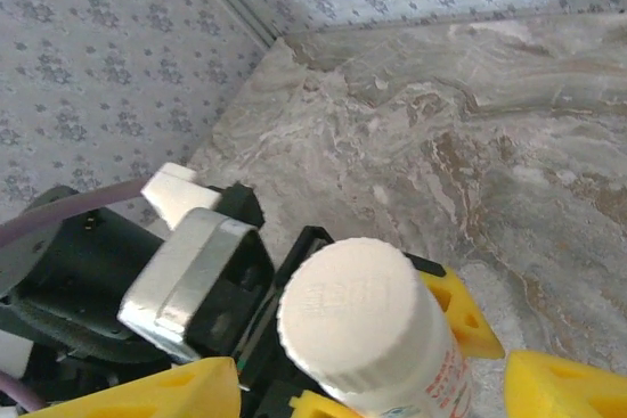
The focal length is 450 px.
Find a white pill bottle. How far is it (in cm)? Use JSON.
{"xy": [353, 320], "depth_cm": 11.6}
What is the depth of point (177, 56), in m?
0.780
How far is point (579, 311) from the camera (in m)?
0.318
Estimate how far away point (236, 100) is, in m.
0.794
